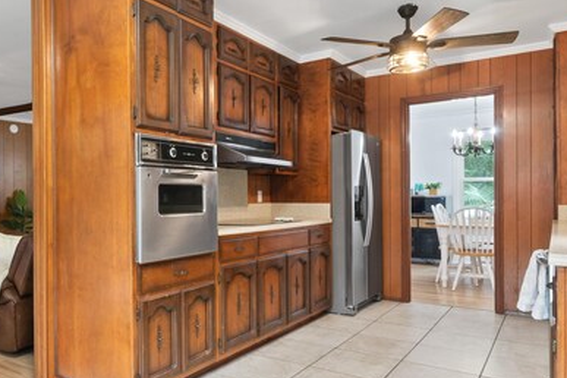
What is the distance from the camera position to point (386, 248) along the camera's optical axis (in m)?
5.21

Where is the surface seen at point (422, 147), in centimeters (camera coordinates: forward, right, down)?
(905, 242, -73)

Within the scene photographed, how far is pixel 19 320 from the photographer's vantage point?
303 centimetres

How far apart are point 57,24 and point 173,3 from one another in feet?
2.23

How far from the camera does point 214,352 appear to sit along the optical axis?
2922mm

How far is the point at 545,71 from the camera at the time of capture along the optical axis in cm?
469

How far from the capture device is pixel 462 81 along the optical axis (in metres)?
4.98

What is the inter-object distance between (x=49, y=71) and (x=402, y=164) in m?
3.67

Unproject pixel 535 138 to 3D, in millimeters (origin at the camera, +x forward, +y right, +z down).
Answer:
(4698, 2211, -443)

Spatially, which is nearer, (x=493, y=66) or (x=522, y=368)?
(x=522, y=368)

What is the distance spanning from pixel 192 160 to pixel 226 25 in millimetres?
1481

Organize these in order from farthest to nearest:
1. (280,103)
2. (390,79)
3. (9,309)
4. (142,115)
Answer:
(390,79) > (280,103) > (9,309) > (142,115)

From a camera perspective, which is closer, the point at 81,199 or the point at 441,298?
the point at 81,199

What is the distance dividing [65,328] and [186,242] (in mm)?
859

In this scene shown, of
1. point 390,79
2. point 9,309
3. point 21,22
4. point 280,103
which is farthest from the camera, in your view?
point 390,79

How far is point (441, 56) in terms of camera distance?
490 centimetres

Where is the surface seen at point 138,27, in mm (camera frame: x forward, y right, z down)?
(2397, -745, -827)

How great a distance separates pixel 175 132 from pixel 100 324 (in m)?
1.12

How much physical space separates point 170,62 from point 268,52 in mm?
1754

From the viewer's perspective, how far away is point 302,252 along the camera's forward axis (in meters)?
4.04

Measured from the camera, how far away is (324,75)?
15.2 feet

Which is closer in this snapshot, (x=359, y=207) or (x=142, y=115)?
(x=142, y=115)

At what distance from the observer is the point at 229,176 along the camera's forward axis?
4289 mm
